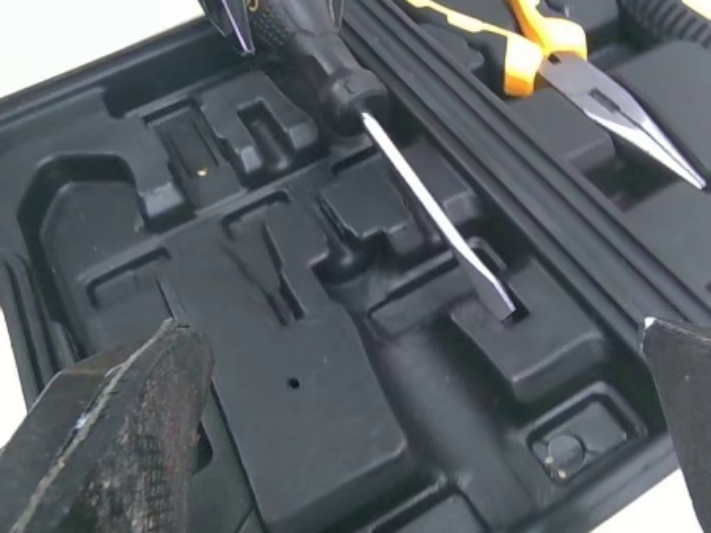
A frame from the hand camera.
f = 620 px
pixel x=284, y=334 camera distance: 17.3 centimetres
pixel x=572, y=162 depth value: 19.0 centimetres
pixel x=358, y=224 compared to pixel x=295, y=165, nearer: pixel x=358, y=224
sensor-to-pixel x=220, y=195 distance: 21.9 centimetres
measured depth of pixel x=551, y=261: 16.7 centimetres
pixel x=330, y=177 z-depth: 21.2 centimetres
